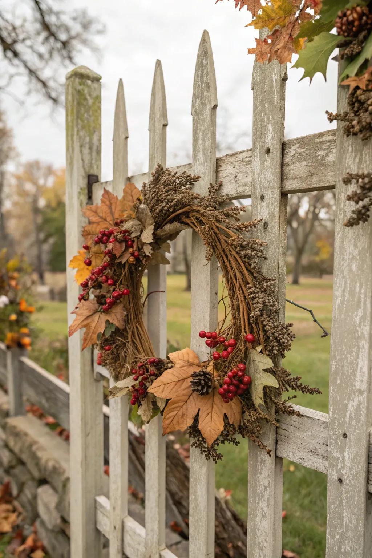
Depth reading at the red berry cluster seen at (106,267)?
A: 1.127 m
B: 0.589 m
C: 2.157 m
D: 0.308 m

A

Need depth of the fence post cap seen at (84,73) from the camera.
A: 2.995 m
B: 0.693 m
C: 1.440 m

C

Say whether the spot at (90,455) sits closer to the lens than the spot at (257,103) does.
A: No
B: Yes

A

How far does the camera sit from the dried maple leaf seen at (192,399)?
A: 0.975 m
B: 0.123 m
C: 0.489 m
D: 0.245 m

A

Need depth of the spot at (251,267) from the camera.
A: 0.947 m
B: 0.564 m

A

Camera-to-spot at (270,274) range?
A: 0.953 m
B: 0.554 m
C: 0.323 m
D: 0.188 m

A

